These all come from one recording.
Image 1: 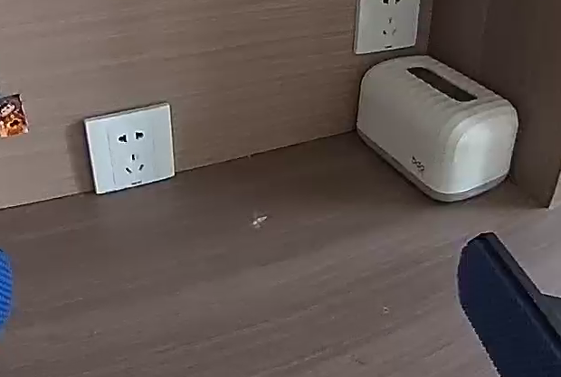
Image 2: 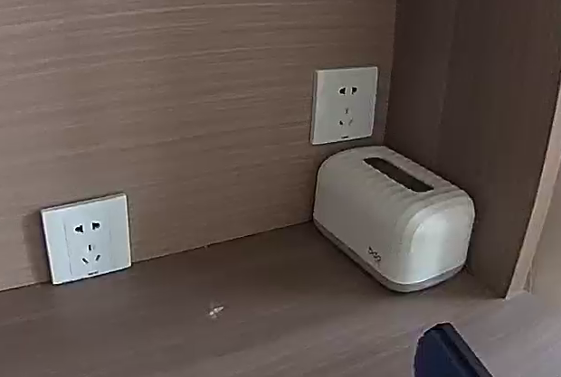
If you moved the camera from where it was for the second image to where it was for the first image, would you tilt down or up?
Down

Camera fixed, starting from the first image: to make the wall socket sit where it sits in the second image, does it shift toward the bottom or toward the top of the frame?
Toward the bottom

